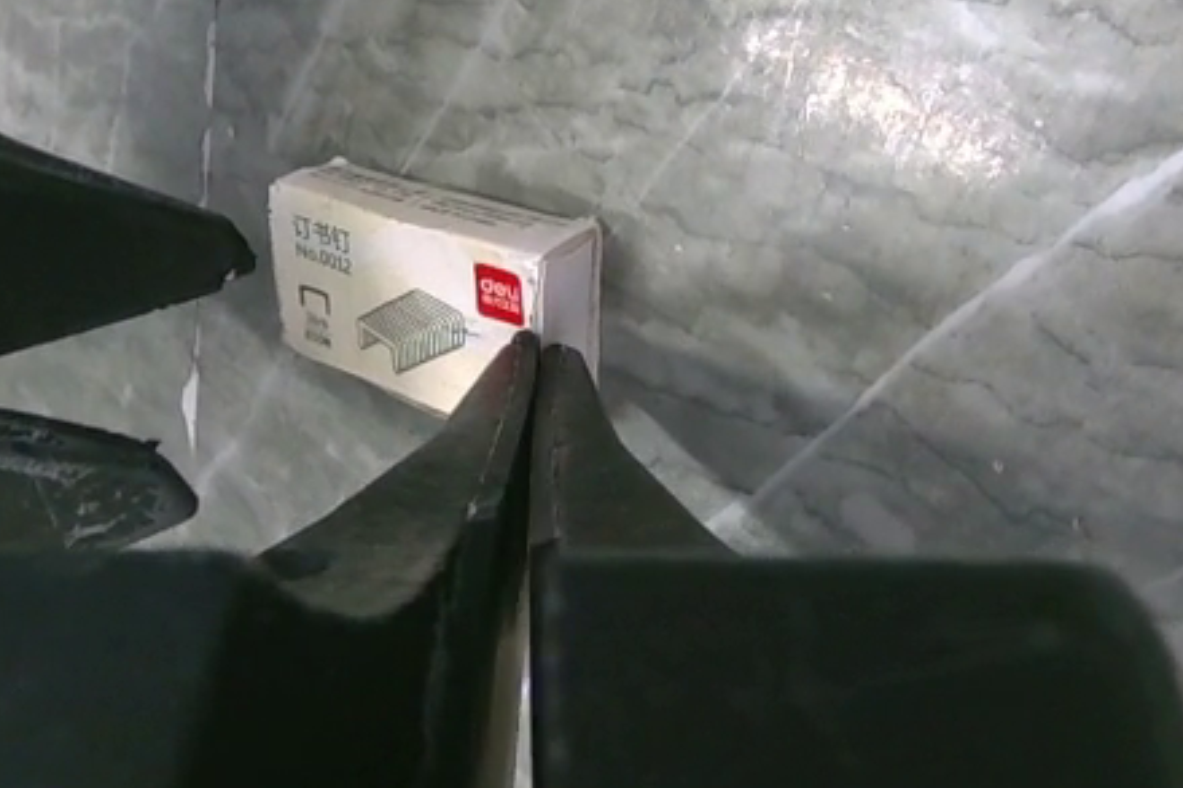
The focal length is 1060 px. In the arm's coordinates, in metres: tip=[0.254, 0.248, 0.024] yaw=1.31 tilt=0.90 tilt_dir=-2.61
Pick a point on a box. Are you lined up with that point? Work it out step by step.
Box: at (407, 281)
Going straight down, the gripper lands at: (597, 349)
Error right in the picture ≈ -0.023 m
Error up in the picture ≈ 0.009 m
Picture right, in the arm's axes = (cos(yaw), sin(yaw)) = (cos(1.31), sin(1.31)) = (0.258, 0.966)
Picture up, in the arm's axes = (-sin(yaw), cos(yaw)) = (-0.966, 0.258)
Move = error right × picture right + error up × picture up = -0.023 × (0.258, 0.966) + 0.009 × (-0.966, 0.258) = (-0.015, -0.020) m
New position = tip + move = (0.254, 0.248) + (-0.015, -0.020) = (0.239, 0.228) m
Distance to move = √((-0.015)² + (-0.020)²) = 0.025 m
Lined up (within 0.02 m)? 0.025 ≥ 0.02, so no
